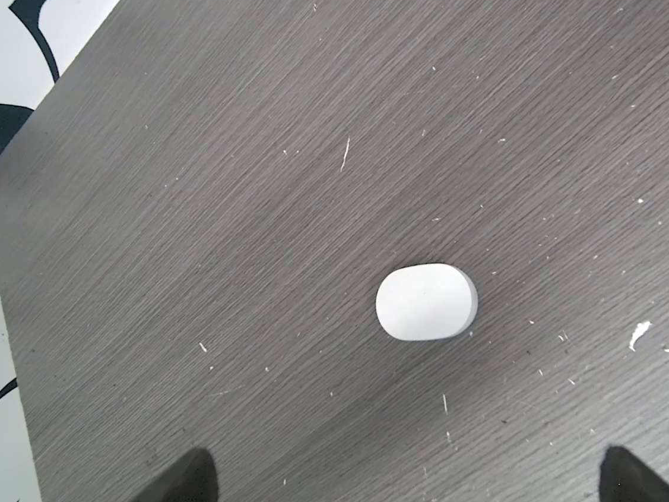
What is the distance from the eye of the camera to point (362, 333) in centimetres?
27.2

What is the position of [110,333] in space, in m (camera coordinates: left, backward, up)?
(0.205, -0.420, -0.072)

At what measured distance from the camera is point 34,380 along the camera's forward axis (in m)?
0.48

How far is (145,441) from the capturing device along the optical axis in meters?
0.38

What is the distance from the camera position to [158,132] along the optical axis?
1.382 feet

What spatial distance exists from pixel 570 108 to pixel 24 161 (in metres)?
0.60

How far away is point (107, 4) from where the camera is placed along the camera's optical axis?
0.52m

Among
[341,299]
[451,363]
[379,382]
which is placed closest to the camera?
[451,363]

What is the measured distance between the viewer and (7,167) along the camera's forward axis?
570mm

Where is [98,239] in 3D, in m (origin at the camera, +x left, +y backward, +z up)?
(0.231, -0.451, 0.011)

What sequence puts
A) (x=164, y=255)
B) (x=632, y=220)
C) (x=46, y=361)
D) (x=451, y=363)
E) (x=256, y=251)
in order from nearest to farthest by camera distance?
(x=632, y=220), (x=451, y=363), (x=256, y=251), (x=164, y=255), (x=46, y=361)

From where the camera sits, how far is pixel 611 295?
19.2 cm

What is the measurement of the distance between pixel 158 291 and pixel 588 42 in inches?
15.00

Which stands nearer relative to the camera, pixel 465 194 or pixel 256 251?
pixel 465 194

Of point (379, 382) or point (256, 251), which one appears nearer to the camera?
point (379, 382)

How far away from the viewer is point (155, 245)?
1.317 feet

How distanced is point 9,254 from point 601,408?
624 mm

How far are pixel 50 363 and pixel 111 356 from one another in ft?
0.32

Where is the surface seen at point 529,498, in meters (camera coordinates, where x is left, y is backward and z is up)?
(-0.108, -0.204, -0.127)

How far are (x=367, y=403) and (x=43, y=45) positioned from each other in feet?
1.80

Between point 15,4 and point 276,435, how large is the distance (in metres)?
0.51

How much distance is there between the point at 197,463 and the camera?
96 mm
